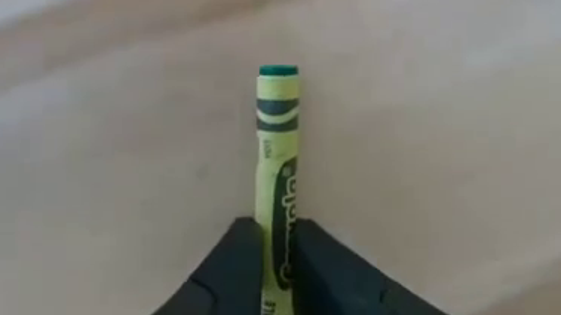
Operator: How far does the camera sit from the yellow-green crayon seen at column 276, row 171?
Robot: Approximately 9.6 centimeters.
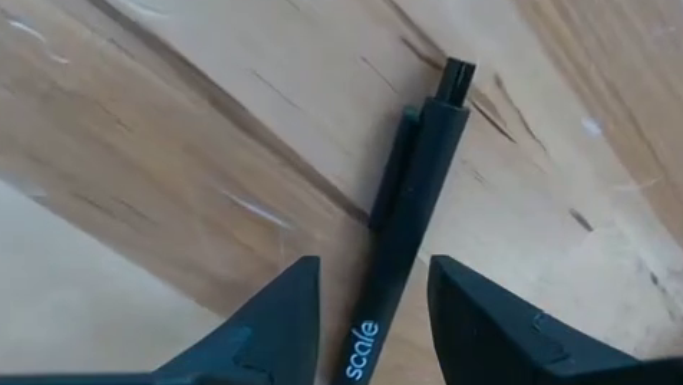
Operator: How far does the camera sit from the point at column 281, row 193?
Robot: Approximately 10.7 centimeters.
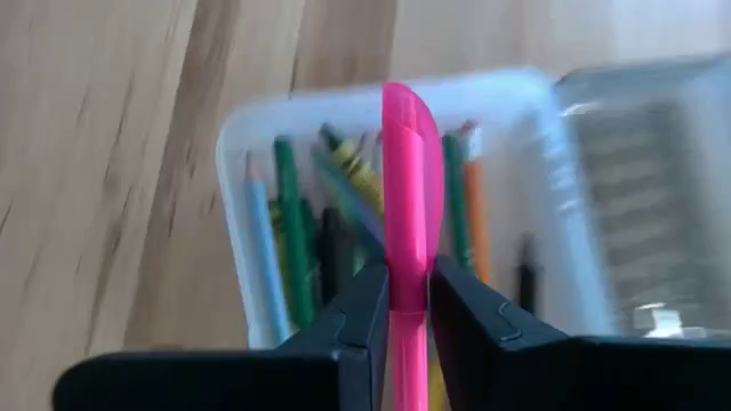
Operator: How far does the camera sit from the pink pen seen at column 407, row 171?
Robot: Approximately 10.0 centimeters.
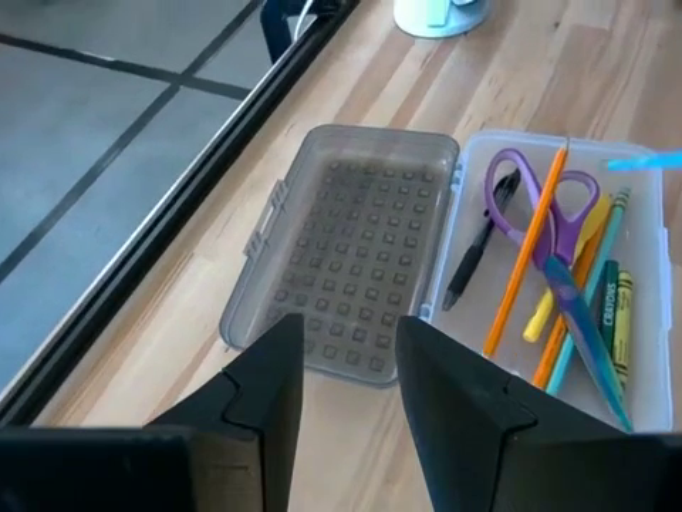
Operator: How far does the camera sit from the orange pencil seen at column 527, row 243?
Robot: Approximately 31.7 centimeters.
